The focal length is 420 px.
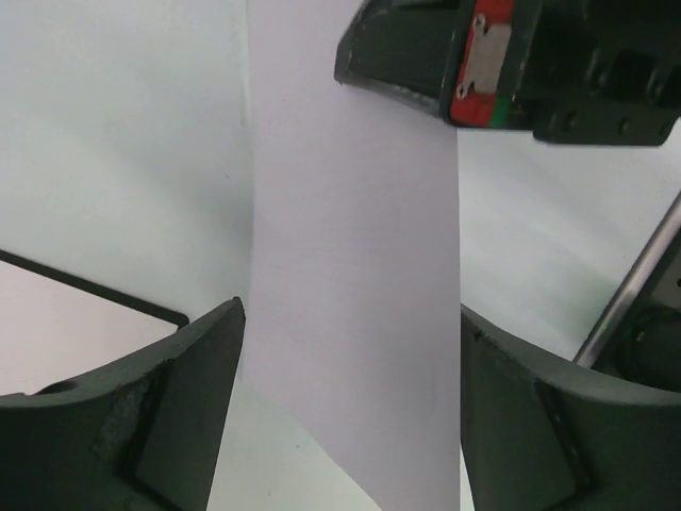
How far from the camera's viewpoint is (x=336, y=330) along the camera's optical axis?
0.967 feet

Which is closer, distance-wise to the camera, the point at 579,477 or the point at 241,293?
the point at 579,477

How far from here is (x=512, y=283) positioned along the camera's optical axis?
305 millimetres

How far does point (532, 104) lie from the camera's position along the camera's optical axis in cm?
6.7

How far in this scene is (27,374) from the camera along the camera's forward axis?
0.940 ft

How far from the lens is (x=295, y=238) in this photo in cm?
29.6

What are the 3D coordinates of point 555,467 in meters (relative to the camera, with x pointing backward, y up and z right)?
(-0.070, -0.035, 0.036)

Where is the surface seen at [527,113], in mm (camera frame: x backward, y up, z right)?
(-69, 24, 30)

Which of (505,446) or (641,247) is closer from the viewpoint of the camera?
(505,446)

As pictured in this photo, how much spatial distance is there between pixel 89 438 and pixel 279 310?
23.5 centimetres

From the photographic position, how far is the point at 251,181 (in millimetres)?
297

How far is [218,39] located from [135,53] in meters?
0.06

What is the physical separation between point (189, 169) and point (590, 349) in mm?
320

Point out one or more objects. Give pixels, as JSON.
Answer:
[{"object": "printed sheet", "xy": [351, 234]}]

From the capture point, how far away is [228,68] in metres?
0.30

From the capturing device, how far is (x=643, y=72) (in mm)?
67

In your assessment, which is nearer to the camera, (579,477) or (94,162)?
(579,477)

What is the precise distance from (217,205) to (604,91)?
0.867 feet
